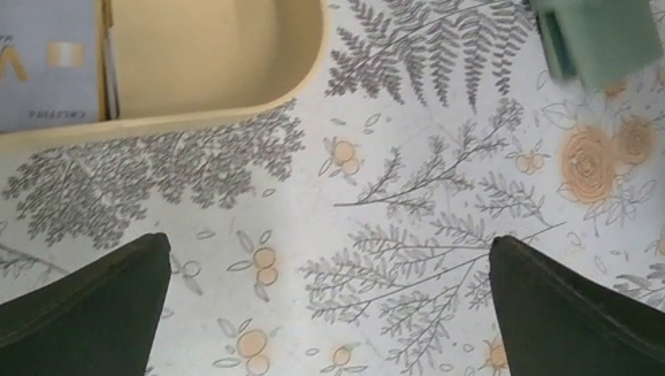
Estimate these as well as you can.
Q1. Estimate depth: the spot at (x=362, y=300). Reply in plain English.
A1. The camera is separated from the spot at (x=362, y=300) by 27.0 centimetres.

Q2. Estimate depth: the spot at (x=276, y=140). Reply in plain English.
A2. The camera is separated from the spot at (x=276, y=140) by 25.6 centimetres.

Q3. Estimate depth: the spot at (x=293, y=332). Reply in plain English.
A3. The camera is separated from the spot at (x=293, y=332) by 25.6 centimetres.

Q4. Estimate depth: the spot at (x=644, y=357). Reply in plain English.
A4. The camera is separated from the spot at (x=644, y=357) by 7.6 centimetres.

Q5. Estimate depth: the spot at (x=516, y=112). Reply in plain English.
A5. The camera is separated from the spot at (x=516, y=112) by 30.9 centimetres.

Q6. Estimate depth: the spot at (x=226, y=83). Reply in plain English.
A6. The camera is separated from the spot at (x=226, y=83) by 24.5 centimetres.

